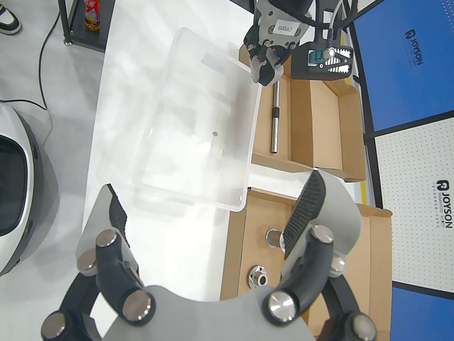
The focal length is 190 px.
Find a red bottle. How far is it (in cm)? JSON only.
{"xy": [91, 5], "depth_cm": 76.3}
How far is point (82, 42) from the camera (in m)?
0.864
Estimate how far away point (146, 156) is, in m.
0.353
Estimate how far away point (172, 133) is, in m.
0.388
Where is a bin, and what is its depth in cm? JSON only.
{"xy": [191, 134], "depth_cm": 41.0}
